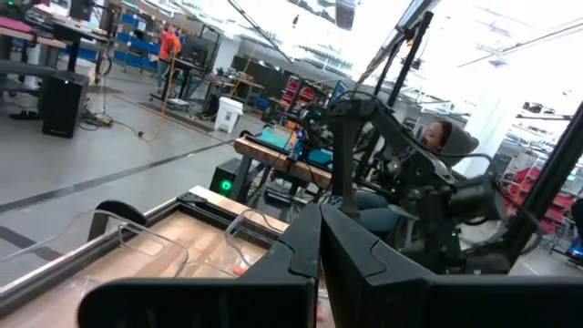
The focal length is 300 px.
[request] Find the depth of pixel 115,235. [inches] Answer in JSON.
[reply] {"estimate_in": 21.3}
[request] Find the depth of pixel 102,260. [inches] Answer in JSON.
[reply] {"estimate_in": 19.3}
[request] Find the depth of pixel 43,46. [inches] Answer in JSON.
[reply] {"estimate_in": 128.8}
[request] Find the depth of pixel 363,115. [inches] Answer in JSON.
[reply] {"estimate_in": 25.5}
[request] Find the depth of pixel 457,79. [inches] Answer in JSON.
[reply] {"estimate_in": 194.5}
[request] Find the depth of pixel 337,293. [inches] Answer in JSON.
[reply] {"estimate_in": 3.1}
